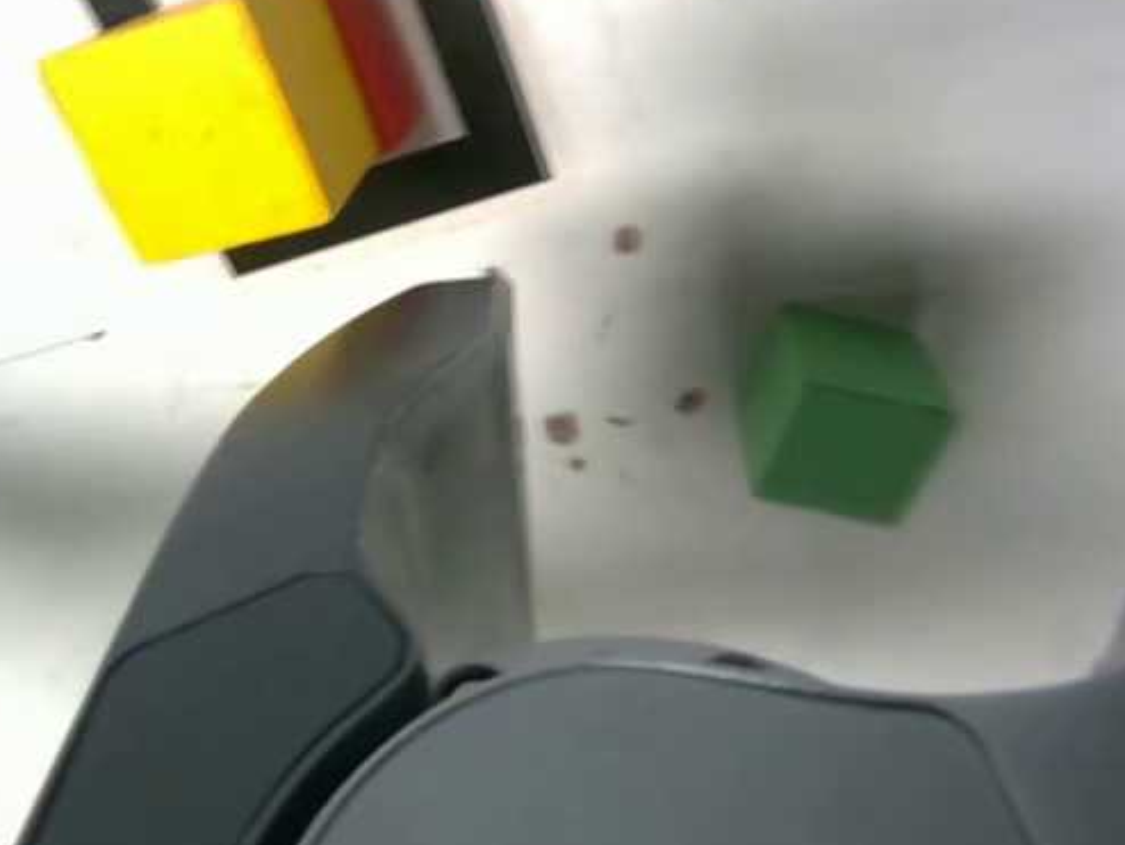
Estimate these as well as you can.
Operator: If this photo were rotated 90 degrees clockwise, would the green cube near (839, 411) be above or below the red cube near (376, 46)?
Robot: Below
Operator: If this image were rotated 180 degrees, on which side of the green cube near (839, 411) would the yellow cube near (208, 115) be, right or left?
Robot: Right
Operator: In 'the yellow cube near (208, 115) is ___ the camera than the green cube near (839, 411)', which phrase, closer to or farther from, would make the sentence wrong?
Robot: Farther from
Operator: Which of the yellow cube near (208, 115) or the green cube near (839, 411) could the wrist camera touch with a shorter straight move?
Robot: The yellow cube
Operator: Taking image rows numbered from the bottom, is the row of the green cube near (839, 411) minus the row of the red cube near (376, 46) negative or positive?
Robot: Negative
Operator: Suppose the picture is drawn on a screen starting at its top row. Which shows up first, the green cube near (839, 411) or the red cube near (376, 46)?
Robot: The red cube
